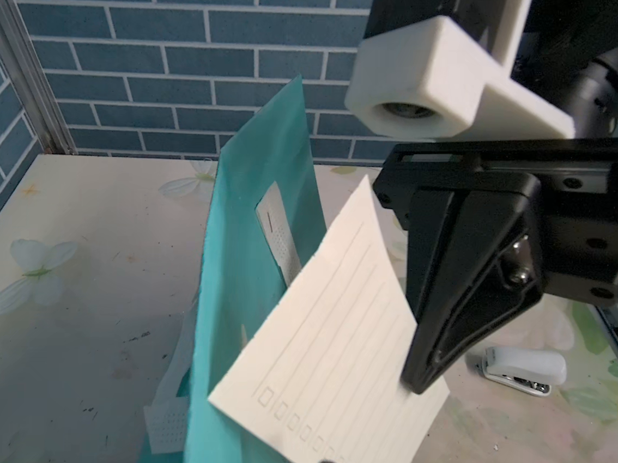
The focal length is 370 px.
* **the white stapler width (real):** 0.039 meters
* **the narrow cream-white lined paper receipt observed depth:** 0.118 meters
